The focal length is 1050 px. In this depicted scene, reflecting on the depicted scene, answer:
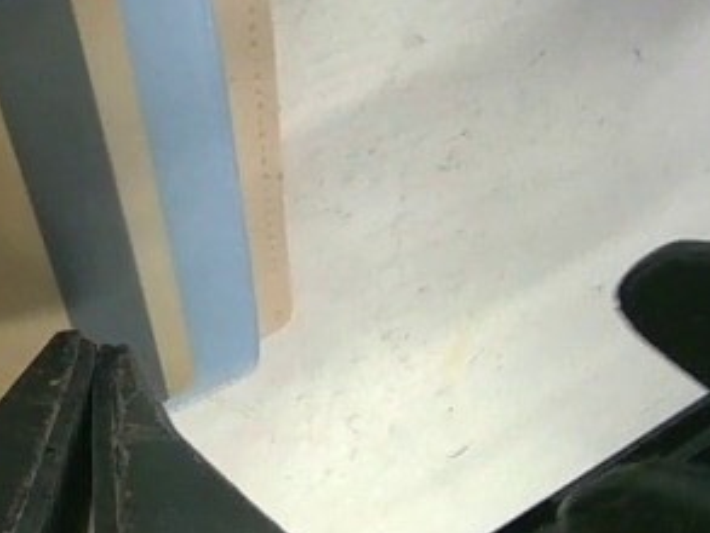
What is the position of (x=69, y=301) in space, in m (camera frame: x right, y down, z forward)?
(-0.045, 0.006, 0.162)

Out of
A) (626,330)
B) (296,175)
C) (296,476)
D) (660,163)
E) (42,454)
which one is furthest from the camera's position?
(626,330)

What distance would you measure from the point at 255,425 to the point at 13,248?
3.75 inches

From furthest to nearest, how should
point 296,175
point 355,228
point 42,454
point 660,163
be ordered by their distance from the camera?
point 660,163
point 355,228
point 296,175
point 42,454

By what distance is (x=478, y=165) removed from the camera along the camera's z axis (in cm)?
23.2

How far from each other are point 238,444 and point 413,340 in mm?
49

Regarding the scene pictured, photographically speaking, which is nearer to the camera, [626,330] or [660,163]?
[660,163]

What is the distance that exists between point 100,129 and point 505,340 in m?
0.16

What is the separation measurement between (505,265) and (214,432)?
0.271 ft

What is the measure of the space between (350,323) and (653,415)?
182mm

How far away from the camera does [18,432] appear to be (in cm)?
10.0

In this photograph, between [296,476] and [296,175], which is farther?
[296,476]

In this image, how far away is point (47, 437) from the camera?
0.10m

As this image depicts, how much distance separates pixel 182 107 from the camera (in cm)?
16.0

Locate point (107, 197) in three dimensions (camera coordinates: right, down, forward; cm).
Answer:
(-3.8, -1.1, 15.7)

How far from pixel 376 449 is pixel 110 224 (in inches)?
5.22

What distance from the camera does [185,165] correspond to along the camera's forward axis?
0.17 m

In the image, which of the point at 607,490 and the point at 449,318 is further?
the point at 449,318

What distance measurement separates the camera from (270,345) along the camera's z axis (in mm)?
220

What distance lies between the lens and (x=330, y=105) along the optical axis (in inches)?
7.52

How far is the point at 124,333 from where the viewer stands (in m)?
0.17

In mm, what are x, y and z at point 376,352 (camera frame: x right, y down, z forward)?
(4, 20, 248)

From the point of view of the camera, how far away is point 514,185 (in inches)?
9.66
